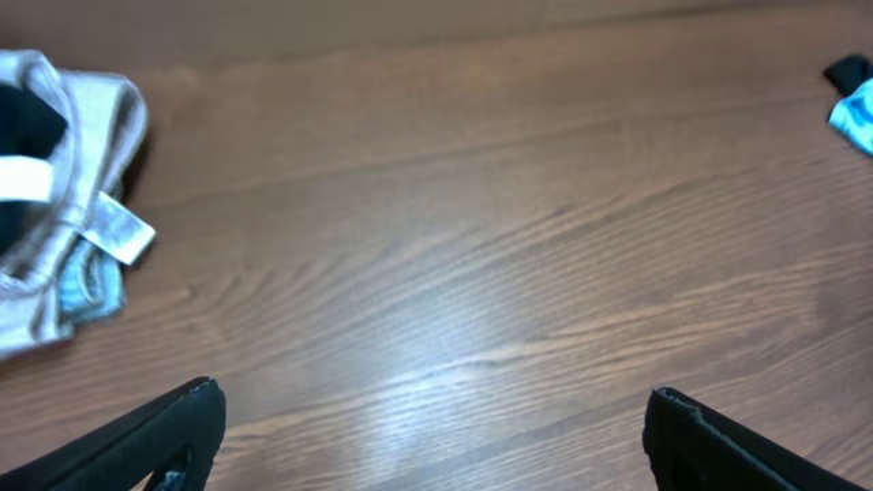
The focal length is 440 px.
hand lateral shift for the white tag at (119, 232) = Left by 25cm
